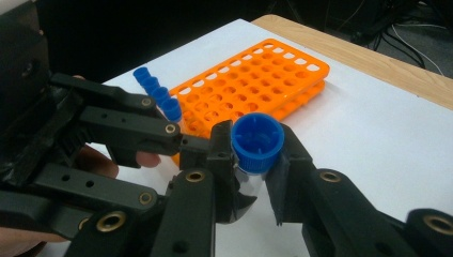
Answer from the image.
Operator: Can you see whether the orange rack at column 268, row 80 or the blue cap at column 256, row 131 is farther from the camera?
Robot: The orange rack
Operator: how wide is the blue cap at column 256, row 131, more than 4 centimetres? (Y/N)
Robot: N
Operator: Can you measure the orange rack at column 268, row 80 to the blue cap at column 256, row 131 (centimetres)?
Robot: 24 centimetres
